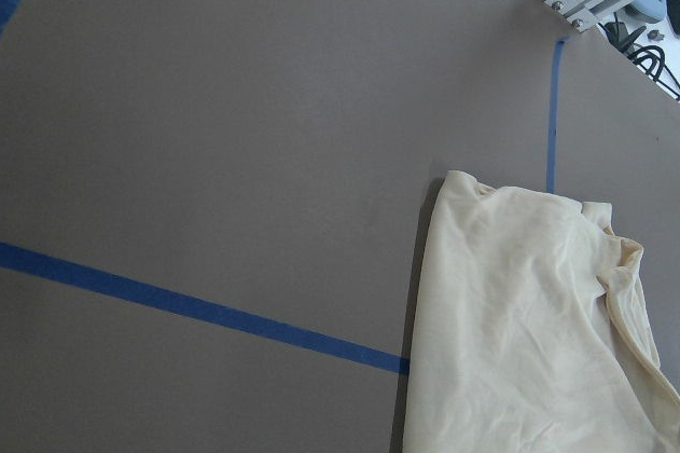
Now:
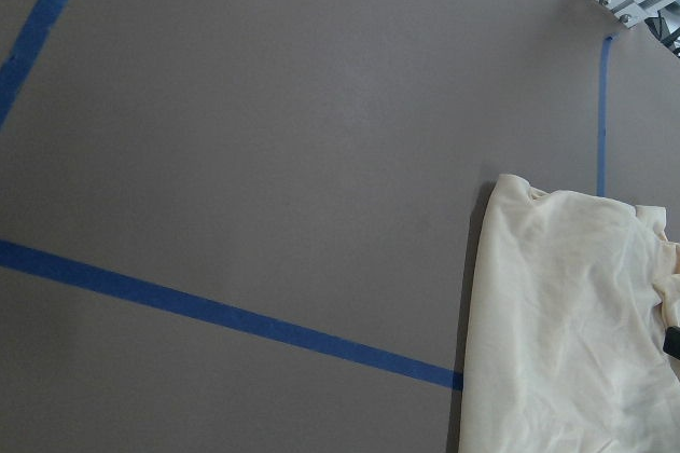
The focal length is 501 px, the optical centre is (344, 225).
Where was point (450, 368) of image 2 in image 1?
[398, 354]
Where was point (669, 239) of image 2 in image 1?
[616, 234]
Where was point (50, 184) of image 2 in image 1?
[1, 176]
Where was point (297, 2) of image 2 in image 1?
[251, 4]
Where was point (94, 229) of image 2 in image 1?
[45, 219]
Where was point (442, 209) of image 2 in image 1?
[392, 203]
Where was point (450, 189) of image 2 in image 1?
[401, 184]
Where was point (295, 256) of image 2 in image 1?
[245, 246]
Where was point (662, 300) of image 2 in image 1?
[606, 291]
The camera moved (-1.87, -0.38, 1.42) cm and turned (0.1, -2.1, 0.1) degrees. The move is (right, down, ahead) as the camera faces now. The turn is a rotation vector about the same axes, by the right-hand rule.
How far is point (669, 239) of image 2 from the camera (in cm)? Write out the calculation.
In image 1: (616, 234)
Lens distortion: small
Without the rotation = (616, 234) rotated by (-0.1, 2.1, -0.1) degrees = (640, 235)
Shift in x = 640 - 669 = -29 px
Pixels from centre = 640 - 344 = 296 px
Depth = (focal length * move right - pixels from centre * move ahead) / shift = (501 * (-1.87) - 296 * 1.42) / (-29) = (-936.87 - 420.32) / (-29) = -1357.19 / (-29) = 46.8 cm
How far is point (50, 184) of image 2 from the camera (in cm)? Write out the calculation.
In image 1: (1, 176)
Lens distortion: small
Without the rotation = (1, 176) rotated by (-0.1, 2.1, -0.1) degrees = (27, 179)
Shift in x = 27 - 50 = -23 px
Pixels from centre = 27 - 344 = -317 px
Depth = (focal length * move right - pixels from centre * move ahead) / shift = (501 * (-1.87) - (-317) * 1.42) / (-23) = (-936.87 - (-450.14)) / (-23) = -486.73 / (-23) = 21.2 cm
